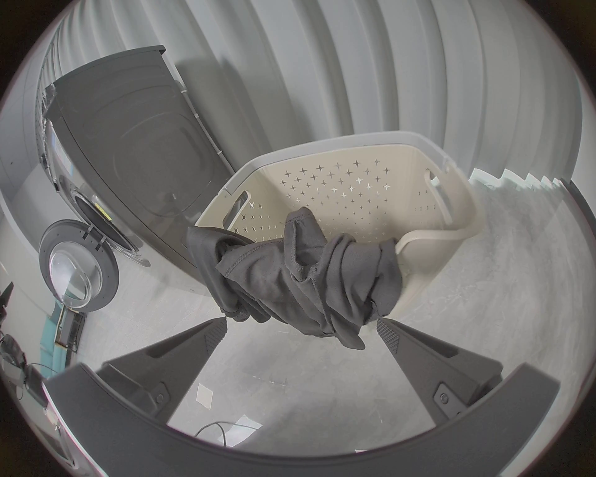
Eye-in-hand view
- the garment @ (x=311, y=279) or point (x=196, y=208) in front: garment @ (x=311, y=279)
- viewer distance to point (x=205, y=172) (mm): 453
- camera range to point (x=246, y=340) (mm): 438
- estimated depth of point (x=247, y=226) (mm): 354
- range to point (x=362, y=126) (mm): 506
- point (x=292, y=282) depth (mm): 168
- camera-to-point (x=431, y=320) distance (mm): 308
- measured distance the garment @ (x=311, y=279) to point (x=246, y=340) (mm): 442
